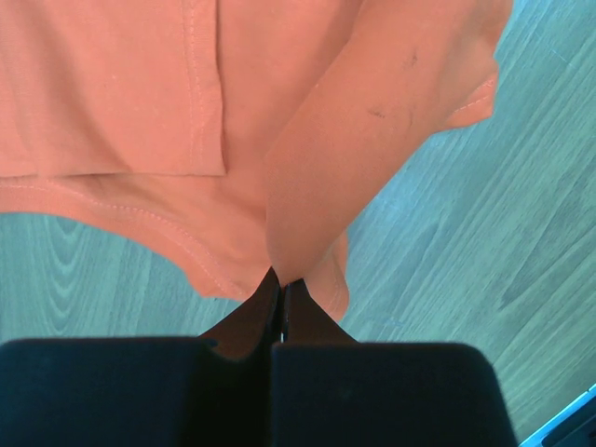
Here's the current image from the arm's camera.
[request] Is the t-shirt at (141, 93) at less than 0.1 m from the camera? (yes/no)
[reply] no
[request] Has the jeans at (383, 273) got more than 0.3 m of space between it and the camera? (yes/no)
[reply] no jeans in this image
